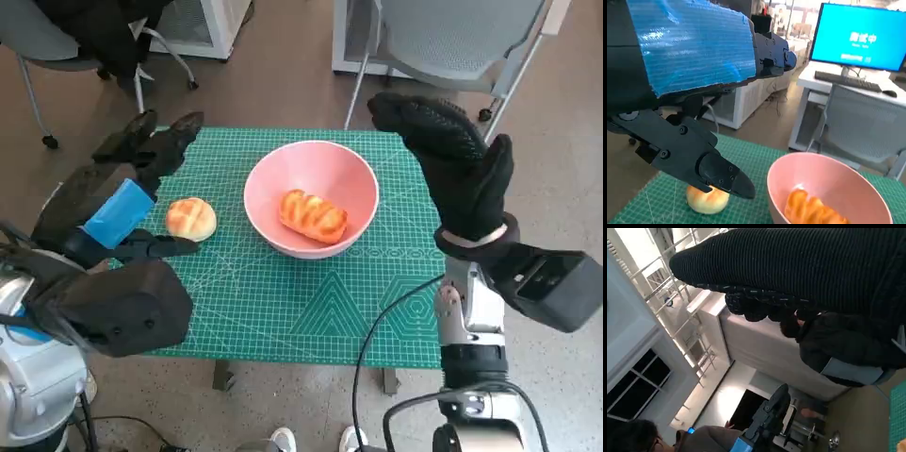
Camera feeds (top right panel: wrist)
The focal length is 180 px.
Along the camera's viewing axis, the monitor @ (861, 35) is 104 cm out.
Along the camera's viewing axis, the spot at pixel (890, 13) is 98 cm out.
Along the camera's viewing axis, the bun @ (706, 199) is 31 cm out.
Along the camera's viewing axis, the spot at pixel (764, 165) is 48 cm out.
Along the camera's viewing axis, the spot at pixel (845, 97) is 94 cm out.
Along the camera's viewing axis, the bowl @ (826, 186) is 37 cm out.
